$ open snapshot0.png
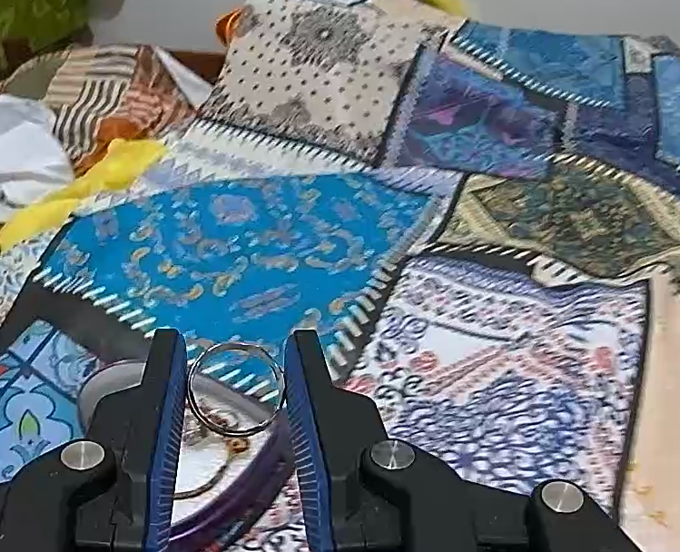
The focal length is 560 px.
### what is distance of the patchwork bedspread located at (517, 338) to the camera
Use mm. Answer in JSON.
{"answer_mm": 324}

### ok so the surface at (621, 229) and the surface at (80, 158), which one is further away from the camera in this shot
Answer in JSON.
{"answer": "surface at (80, 158)"}

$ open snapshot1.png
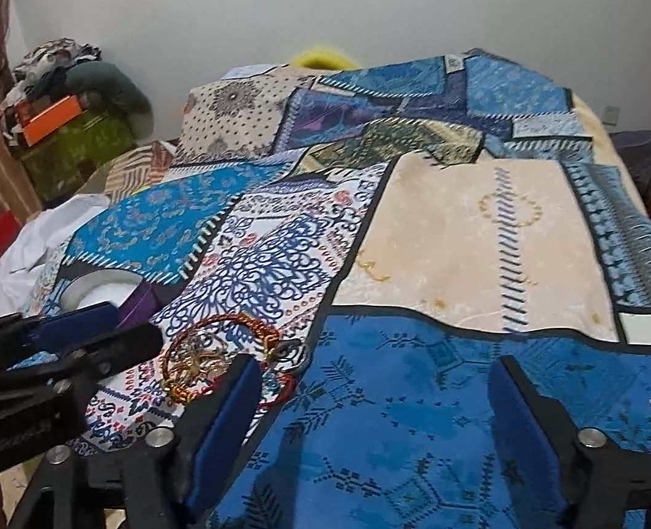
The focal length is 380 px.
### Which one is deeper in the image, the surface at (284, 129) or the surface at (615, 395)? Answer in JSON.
{"answer": "surface at (284, 129)"}

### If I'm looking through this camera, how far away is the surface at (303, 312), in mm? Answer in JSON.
{"answer_mm": 208}

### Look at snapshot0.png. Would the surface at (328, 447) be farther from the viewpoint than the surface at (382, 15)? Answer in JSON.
{"answer": false}

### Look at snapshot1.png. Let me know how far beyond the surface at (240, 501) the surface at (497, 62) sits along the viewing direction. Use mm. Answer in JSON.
{"answer_mm": 535}

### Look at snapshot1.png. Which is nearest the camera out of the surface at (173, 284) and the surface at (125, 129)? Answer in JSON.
{"answer": "surface at (173, 284)"}

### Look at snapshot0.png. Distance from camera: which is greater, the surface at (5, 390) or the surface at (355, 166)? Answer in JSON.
{"answer": "surface at (355, 166)"}

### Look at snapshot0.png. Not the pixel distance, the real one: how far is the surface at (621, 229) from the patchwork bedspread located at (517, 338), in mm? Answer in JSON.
{"answer_mm": 198}

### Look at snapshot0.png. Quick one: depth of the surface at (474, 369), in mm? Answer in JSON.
{"answer_mm": 304}

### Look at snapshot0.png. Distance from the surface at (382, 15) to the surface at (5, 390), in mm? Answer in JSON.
{"answer_mm": 605}

